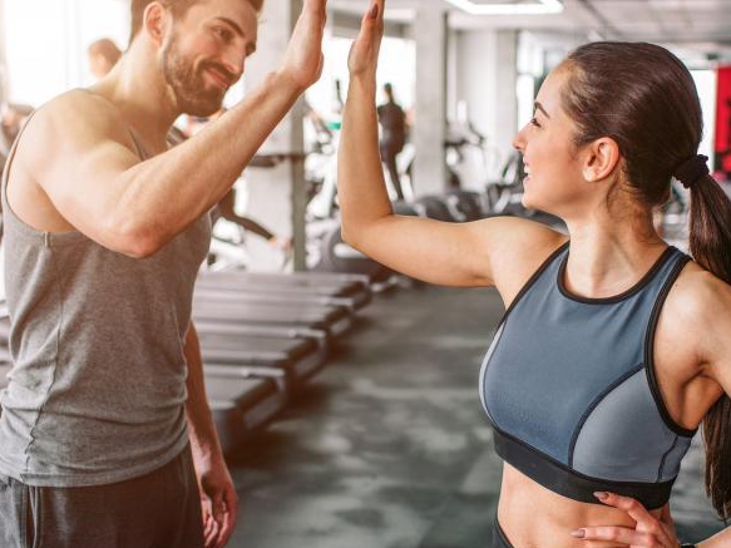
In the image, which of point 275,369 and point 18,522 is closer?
point 18,522

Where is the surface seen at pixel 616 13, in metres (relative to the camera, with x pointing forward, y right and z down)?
(12.29, 3.52, -3.67)

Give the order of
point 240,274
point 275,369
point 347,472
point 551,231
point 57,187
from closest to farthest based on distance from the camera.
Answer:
point 57,187
point 551,231
point 347,472
point 275,369
point 240,274

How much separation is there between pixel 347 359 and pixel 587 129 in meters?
4.16

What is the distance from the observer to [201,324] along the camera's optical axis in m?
4.99

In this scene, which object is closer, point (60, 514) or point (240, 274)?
point (60, 514)

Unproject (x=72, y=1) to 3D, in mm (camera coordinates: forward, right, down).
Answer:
(7625, -2461, -2288)

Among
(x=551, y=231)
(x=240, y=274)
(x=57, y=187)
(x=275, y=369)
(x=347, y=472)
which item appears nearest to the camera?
(x=57, y=187)

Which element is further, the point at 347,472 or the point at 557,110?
the point at 347,472

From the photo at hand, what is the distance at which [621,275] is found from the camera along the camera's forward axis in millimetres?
1169

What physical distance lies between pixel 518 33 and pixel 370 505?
39.1 ft

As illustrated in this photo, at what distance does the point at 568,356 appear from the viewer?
113 cm

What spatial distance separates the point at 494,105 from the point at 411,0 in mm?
4106

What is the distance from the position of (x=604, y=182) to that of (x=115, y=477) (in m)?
0.81

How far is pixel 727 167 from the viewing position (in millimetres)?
17118

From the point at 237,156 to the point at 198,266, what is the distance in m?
0.49

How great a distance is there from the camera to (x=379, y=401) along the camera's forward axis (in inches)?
172

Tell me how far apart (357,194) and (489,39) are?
1349 centimetres

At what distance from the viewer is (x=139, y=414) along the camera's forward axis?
1328 mm

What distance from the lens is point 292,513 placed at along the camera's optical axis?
122 inches

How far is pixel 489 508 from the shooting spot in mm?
3093

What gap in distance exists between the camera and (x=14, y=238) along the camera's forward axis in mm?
1249

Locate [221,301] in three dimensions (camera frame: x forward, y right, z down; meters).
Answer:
(5.47, -0.88, 0.17)
